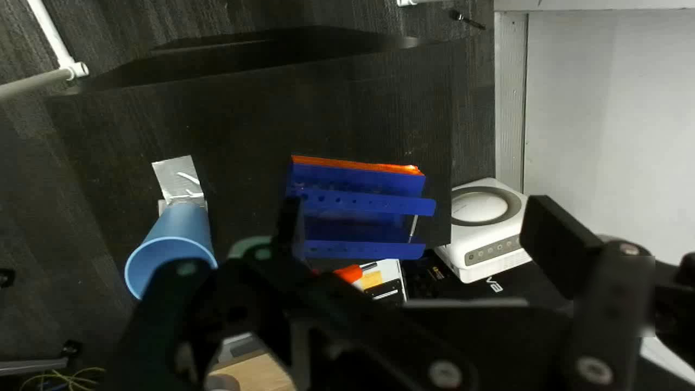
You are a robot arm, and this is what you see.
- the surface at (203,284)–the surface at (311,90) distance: 0.444 m
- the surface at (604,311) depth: 0.081 m
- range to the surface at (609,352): 0.070 m
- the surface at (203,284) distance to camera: 0.099 m
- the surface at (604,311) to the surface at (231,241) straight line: 0.529 m
